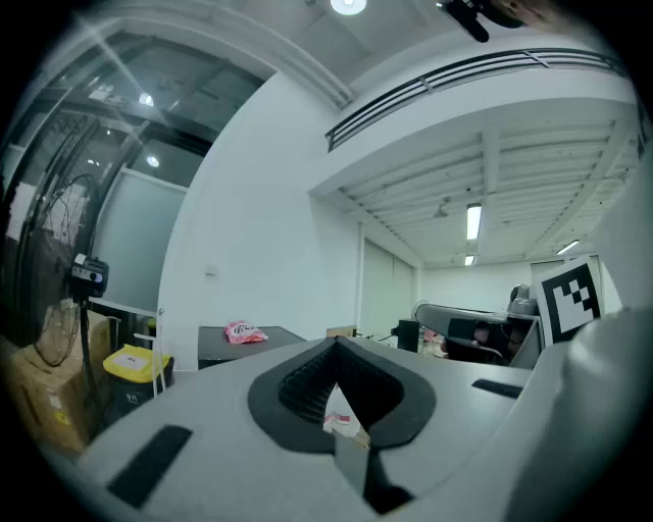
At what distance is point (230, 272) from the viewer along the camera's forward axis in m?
1.152

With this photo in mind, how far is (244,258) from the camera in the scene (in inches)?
49.03

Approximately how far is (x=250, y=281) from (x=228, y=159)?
1176 mm

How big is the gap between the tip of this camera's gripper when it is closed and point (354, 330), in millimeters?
2199

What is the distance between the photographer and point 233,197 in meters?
1.188

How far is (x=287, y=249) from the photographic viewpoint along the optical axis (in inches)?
61.44

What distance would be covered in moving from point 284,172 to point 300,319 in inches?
65.24

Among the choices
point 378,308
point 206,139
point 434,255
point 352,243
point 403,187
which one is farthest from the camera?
point 434,255

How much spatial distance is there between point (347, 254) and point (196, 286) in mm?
1843

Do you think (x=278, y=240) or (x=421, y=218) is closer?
(x=278, y=240)

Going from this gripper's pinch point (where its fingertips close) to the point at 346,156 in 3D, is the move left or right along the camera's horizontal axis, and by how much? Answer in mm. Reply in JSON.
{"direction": "right", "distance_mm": 148}

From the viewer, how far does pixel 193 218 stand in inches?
37.60

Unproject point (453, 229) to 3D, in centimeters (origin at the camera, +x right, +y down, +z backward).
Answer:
(253.2, -64.5, -268.0)

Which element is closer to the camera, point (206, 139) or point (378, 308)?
point (206, 139)

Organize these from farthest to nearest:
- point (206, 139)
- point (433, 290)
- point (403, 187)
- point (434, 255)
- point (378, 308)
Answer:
point (433, 290) → point (434, 255) → point (378, 308) → point (403, 187) → point (206, 139)

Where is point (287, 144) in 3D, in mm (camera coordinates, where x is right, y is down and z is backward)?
(-548, -1460, -1619)

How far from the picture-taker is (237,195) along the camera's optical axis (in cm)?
121.3

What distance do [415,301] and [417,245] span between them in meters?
2.074

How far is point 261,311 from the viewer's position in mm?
1307

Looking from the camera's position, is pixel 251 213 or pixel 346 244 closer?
pixel 251 213

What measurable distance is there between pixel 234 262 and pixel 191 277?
14.33 inches

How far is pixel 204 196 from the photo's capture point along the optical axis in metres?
1.011

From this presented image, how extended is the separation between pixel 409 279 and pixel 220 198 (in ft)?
16.881

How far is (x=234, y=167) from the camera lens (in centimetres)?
118.3

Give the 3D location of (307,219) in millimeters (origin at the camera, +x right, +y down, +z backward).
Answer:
(-279, -490, -1781)

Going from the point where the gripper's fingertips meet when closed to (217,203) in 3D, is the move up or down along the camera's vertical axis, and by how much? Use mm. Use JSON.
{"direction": "up", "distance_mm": 543}

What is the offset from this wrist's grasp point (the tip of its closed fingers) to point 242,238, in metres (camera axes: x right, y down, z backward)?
(-0.792, -0.256, -1.135)
